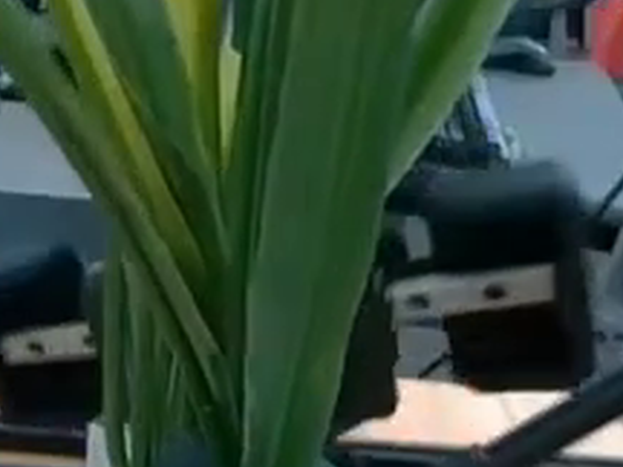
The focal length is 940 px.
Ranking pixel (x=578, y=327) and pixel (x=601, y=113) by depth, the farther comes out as pixel (x=601, y=113).
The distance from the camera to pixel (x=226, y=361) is 0.098 metres.
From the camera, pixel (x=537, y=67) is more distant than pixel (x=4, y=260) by 1.281 metres.
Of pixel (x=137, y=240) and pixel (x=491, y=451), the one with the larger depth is pixel (x=491, y=451).
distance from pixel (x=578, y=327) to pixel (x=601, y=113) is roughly 1.202 metres
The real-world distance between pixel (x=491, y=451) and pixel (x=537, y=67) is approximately 1.045 metres.
